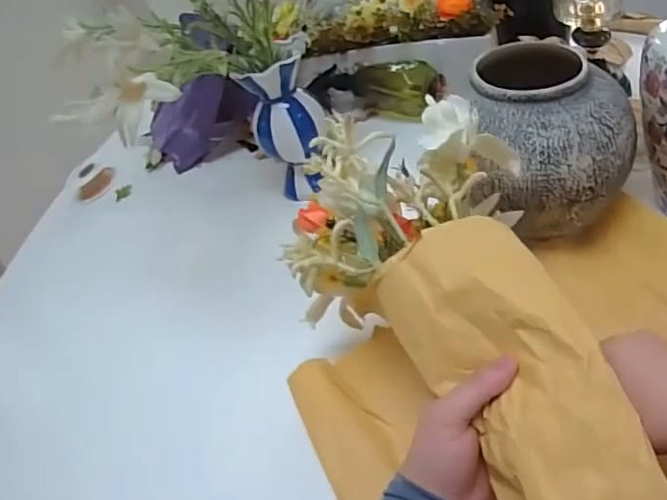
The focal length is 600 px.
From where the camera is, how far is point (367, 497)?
0.47 metres

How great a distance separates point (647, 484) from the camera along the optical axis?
11.94 inches

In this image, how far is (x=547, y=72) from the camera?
535 mm

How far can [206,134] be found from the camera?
98.1cm

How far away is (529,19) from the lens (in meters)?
0.92

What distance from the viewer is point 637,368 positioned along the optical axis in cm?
34.8

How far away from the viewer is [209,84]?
97.6 cm

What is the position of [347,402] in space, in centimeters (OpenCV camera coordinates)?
(1.1, 13.9, 53.4)

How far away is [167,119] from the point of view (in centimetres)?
105.2

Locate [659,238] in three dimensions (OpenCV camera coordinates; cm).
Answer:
(34.0, -2.3, 56.3)

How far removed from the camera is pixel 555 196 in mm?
531

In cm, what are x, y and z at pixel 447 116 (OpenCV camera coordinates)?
(8.6, -10.8, 46.2)
